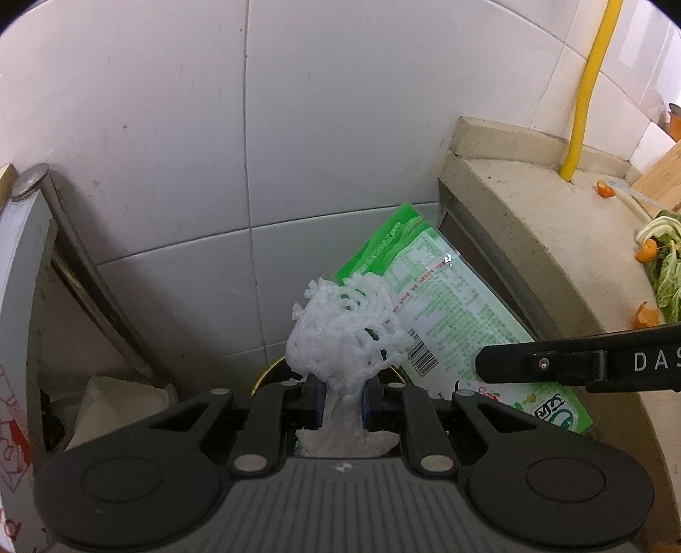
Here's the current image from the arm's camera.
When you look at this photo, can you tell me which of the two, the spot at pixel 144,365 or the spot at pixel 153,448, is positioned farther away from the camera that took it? spot at pixel 144,365
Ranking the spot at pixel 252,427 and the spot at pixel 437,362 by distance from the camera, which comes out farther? spot at pixel 437,362
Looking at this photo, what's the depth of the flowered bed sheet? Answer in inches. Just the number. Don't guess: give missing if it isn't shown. missing
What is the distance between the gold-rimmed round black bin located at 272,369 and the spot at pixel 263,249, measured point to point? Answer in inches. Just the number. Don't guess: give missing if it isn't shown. 6.7
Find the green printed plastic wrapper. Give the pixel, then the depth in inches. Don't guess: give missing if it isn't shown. 450,306, 5.9 in
